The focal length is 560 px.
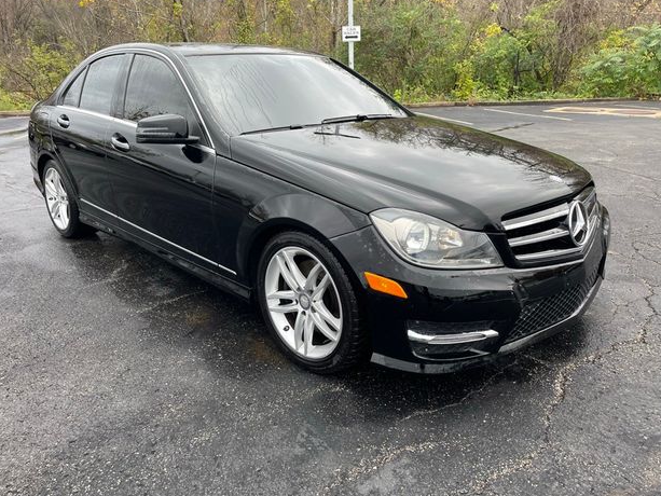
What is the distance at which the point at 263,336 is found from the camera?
3133mm

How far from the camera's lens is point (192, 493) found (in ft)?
6.70

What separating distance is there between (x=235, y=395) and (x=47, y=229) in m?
3.46

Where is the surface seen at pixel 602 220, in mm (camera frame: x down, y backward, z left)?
(-150, -3048, -1483)

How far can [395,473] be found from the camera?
211cm

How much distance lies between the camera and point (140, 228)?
372 cm

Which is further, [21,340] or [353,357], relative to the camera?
[21,340]

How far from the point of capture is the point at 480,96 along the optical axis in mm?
16342

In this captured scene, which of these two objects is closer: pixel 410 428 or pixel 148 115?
pixel 410 428

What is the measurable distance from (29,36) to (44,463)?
3231cm

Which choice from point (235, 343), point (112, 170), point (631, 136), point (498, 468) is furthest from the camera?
point (631, 136)

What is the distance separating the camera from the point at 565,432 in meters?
2.31

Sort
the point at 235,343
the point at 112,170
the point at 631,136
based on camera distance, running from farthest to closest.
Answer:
the point at 631,136 > the point at 112,170 > the point at 235,343

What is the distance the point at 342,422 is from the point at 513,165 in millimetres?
1528

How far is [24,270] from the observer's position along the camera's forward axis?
4.17 m

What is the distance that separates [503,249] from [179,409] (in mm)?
1601

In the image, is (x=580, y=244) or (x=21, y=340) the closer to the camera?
(x=580, y=244)

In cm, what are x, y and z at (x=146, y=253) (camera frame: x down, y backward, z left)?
(5, -449, 150)

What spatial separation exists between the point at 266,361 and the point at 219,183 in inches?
38.3

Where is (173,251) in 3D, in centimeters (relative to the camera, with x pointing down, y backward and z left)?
(2, -348, 99)

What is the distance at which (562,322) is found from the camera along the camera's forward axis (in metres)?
2.59

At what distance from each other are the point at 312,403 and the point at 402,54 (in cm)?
1599

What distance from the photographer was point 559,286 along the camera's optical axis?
2469 mm
